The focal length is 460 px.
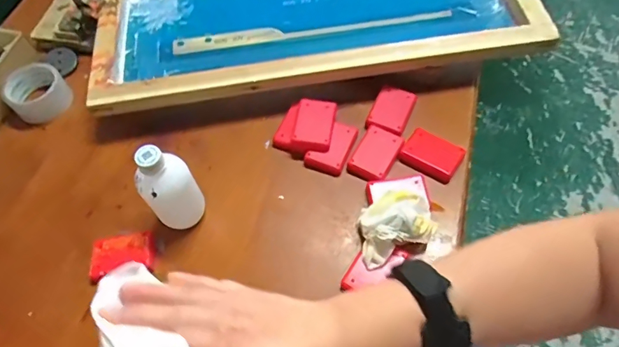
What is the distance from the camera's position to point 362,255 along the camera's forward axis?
56.6 centimetres

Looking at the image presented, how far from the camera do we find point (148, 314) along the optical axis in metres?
0.287

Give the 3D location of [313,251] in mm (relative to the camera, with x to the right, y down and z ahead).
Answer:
(5, 101, 590)

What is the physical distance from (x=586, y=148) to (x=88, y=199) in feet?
4.903

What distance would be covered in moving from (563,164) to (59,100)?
1.416 m

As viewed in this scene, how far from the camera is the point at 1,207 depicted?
0.661 meters

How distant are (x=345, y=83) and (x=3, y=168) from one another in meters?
0.535

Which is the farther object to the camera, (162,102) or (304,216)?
(162,102)

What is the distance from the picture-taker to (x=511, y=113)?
154.3 centimetres

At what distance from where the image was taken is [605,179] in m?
1.446

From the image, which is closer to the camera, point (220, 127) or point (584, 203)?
point (220, 127)

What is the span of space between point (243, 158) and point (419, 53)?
301 millimetres

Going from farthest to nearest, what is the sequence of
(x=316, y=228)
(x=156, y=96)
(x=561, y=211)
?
(x=561, y=211), (x=156, y=96), (x=316, y=228)

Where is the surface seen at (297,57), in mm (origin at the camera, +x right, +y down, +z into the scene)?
(-19, -176, 692)

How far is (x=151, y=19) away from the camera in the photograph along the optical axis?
0.783 metres

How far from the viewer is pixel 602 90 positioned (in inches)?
63.03

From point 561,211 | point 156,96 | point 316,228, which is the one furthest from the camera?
point 561,211

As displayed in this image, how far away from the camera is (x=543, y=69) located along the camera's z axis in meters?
1.647

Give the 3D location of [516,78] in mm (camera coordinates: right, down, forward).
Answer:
(750, -344, 1657)

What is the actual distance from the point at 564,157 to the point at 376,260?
118.5 cm

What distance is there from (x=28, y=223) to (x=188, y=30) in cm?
38.6

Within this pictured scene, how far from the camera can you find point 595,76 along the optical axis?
1.638 meters

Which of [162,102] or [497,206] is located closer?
[162,102]
